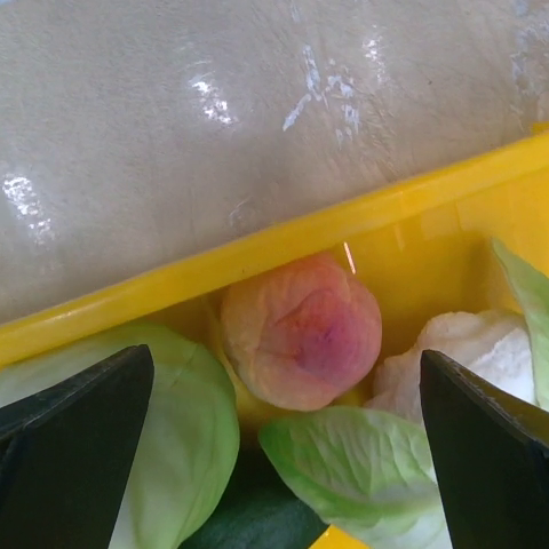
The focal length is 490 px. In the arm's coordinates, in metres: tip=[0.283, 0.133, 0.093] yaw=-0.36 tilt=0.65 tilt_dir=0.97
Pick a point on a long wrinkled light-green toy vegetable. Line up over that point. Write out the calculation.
Long wrinkled light-green toy vegetable: pixel (189, 443)
Spot straight below the gripper: (276, 336)
Offset right in the image ≈ -0.029 m
Offset up in the image ≈ -0.029 m
Image right, in the arm's axes = (cos(yaw), sin(yaw)) = (cos(-0.36), sin(-0.36)) = (0.936, -0.352)
Image up, in the arm's axes = (-sin(yaw), cos(yaw)) = (0.352, 0.936)
Move = offset right × image right + offset up × image up = -0.029 × (0.936, -0.352) + (-0.029) × (0.352, 0.936) = (-0.037, -0.017) m
Goal = tip + move = (0.283, 0.133) + (-0.037, -0.017) = (0.246, 0.116) m
Length of the move = √((-0.037)² + (-0.017)²) = 0.041 m
Already lined up (within 0.02 m)? 0.041 ≥ 0.02, so no
